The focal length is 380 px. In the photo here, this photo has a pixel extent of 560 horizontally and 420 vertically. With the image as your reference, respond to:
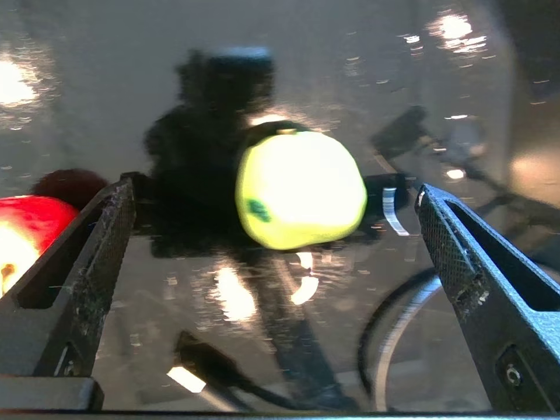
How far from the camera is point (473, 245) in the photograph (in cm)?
9.3

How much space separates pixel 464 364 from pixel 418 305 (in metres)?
0.039

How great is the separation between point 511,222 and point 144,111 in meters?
0.134

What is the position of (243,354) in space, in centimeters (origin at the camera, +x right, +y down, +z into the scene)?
(-1.4, 5.6, 14.6)

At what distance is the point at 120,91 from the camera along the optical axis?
0.372 ft

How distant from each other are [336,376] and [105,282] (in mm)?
105

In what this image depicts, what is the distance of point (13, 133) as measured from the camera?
112 millimetres

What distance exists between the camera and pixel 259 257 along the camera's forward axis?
0.444 ft

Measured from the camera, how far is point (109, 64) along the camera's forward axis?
11.1 cm

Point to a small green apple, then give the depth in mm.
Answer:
[300, 187], 101 mm

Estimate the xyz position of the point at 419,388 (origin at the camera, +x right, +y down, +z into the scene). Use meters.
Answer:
(0.058, 0.075, 0.162)

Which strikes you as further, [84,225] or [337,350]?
[337,350]

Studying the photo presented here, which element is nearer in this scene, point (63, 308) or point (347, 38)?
point (63, 308)

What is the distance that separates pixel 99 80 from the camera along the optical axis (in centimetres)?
11.2

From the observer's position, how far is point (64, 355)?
68mm

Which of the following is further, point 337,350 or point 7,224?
point 337,350

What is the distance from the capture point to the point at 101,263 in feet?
0.284

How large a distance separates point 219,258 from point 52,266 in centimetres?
6.1
